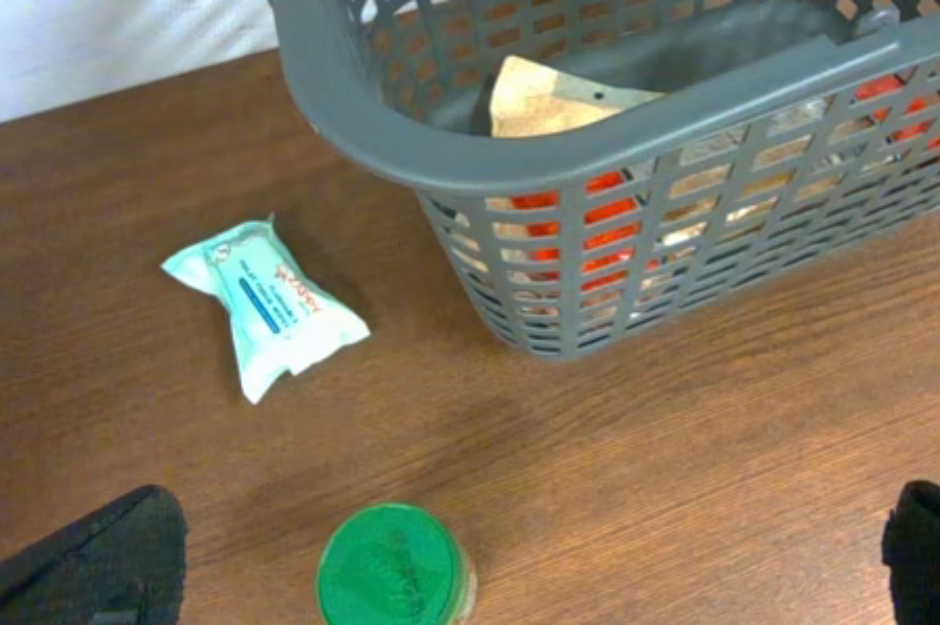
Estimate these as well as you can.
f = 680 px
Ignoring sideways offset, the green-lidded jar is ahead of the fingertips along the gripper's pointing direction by 6in.
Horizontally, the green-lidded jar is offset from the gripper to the left.
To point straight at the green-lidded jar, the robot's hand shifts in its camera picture down.
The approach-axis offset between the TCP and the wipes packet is 12in.
